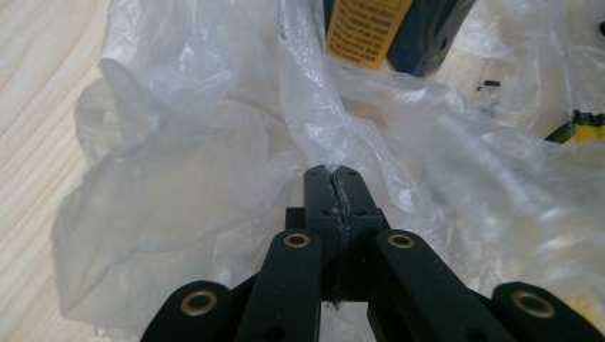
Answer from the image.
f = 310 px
**Please tell me whether pixel (451, 203) or pixel (303, 74) is farther from the camera. Answer in a sentence.**
Out of pixel (451, 203) and pixel (303, 74), the one further from the camera is pixel (451, 203).

**Please tell me whether pixel (141, 90) or pixel (97, 318) is farther from the camera. Answer in a sentence.**
Out of pixel (141, 90) and pixel (97, 318), the one further from the camera is pixel (141, 90).

**How far is pixel (57, 203) away from pixel (248, 147)? (Unit: millimetres) Tell me briefly.**
The distance separating pixel (57, 203) and pixel (248, 147) is roughly 88mm.

**What's the z-distance of pixel (514, 267) from the camera? (Unit: millimetres) Tell me briefly.**
The z-distance from the camera to pixel (514, 267) is 118mm.

**What's the distance from my viewpoint to pixel (57, 203)? (Unit: millimetres) Tell me briefly.**
The camera depth at pixel (57, 203) is 137mm.

**From this vantage point, how far off is pixel (248, 147)? (Unit: millimetres) Tell me briefly.**
The distance from the camera to pixel (248, 147) is 144mm.

